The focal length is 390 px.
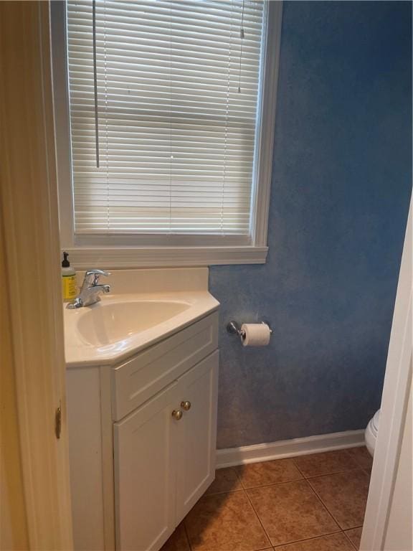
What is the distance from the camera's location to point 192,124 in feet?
5.35

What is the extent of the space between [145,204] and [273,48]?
2.70ft

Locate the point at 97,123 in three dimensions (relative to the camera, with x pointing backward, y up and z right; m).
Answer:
(-1.51, 0.58, -0.42)

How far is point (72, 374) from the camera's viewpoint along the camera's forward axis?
3.29 feet

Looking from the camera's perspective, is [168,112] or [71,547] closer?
[71,547]

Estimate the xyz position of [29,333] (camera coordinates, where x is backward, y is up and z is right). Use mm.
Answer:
(-572, -85, -258)

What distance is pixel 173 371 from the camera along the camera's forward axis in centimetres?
129

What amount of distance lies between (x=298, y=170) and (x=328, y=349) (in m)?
0.91

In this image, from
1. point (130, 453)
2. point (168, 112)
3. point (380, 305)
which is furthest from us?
point (380, 305)

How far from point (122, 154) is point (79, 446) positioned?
1070mm

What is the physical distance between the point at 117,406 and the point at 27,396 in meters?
0.51

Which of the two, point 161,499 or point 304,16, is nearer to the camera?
point 161,499

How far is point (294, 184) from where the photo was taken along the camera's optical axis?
177 centimetres

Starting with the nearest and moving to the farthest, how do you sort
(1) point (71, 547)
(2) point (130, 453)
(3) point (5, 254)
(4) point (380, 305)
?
(3) point (5, 254), (1) point (71, 547), (2) point (130, 453), (4) point (380, 305)

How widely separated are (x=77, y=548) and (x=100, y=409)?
0.42 metres

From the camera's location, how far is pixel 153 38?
1494 mm

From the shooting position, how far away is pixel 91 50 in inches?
56.6

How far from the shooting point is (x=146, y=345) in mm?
1133

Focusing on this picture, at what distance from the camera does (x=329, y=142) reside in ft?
5.81

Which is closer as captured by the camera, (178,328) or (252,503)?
(178,328)

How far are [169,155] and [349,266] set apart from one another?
1.02 metres

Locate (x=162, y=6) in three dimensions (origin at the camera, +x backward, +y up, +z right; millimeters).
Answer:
(-1477, 1010, -165)

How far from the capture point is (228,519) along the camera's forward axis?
5.41ft
